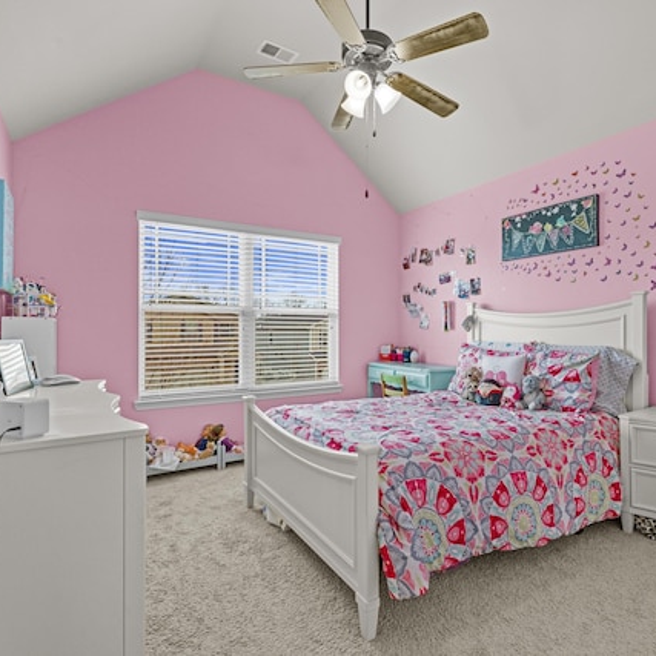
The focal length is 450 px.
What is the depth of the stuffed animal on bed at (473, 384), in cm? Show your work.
Opposite edges: (477, 367), (467, 400)
Real span ≈ 23.9 cm
Span in the image = √((477 − 467)² + (400 − 367)²) = 34 px
Depth = focal length × real span / span in the image = 450 × 23.9 / 34 = 316.3 cm
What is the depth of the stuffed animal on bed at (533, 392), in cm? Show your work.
Opposite edges: (534, 373), (534, 410)
Real span ≈ 23.1 cm
Span in the image = 410 − 373 = 37 px
Depth = focal length × real span / span in the image = 450 × 23.1 / 37 = 280.9 cm
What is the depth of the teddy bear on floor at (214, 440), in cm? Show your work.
Opposite edges: (194, 444), (228, 444)
Real span ≈ 28.6 cm
Span in the image = 228 − 194 = 34 px
Depth = focal length × real span / span in the image = 450 × 28.6 / 34 = 378.5 cm
